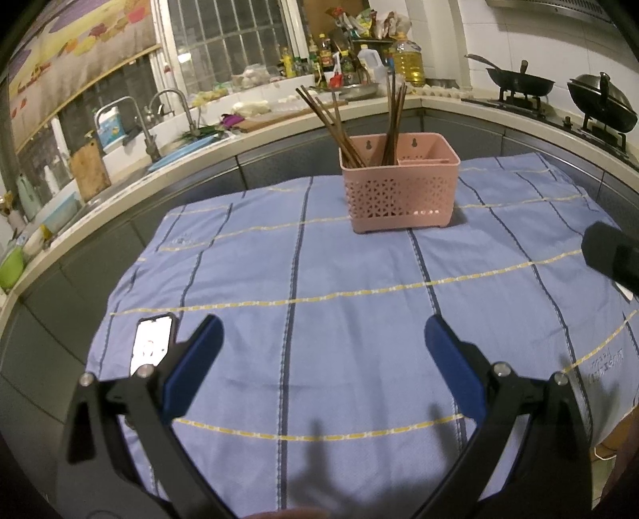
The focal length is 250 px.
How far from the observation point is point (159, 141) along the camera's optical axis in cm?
88.5

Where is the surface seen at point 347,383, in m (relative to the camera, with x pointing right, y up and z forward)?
(0.022, -0.123, 0.207)

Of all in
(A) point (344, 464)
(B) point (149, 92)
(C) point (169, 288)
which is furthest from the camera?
(B) point (149, 92)

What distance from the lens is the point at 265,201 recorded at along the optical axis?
19.11 inches

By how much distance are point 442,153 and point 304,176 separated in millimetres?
515

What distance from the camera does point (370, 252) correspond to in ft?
1.089

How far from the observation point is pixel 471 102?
67.1 centimetres

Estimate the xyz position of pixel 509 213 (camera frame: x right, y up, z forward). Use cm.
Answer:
(32.7, 6.9, 34.0)

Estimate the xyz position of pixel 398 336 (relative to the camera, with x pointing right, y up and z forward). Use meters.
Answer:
(0.077, -0.086, 0.236)

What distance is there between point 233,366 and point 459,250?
319 mm

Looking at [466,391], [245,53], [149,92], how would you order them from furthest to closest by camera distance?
1. [245,53]
2. [149,92]
3. [466,391]

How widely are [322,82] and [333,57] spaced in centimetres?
18.9

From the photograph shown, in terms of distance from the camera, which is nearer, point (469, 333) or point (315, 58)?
point (469, 333)

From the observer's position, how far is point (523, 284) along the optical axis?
0.239 meters

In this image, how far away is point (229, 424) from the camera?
185mm

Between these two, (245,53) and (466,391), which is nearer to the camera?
(466,391)

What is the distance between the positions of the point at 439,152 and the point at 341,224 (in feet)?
0.657

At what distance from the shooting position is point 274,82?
1.004 m

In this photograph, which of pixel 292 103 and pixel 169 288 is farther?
pixel 292 103

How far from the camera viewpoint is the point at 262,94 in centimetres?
100.5

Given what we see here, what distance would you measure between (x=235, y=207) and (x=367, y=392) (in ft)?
1.417

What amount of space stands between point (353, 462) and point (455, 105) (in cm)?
100.5

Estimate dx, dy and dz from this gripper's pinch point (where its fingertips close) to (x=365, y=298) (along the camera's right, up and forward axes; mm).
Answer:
(48, -18, 147)

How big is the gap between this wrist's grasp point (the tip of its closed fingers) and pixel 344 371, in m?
0.119

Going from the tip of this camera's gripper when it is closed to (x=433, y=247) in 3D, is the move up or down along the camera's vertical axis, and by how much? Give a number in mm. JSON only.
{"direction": "up", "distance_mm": 42}

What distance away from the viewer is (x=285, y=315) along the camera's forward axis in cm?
27.4

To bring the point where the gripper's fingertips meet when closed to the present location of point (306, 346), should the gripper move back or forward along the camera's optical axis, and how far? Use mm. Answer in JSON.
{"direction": "forward", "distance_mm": 111}
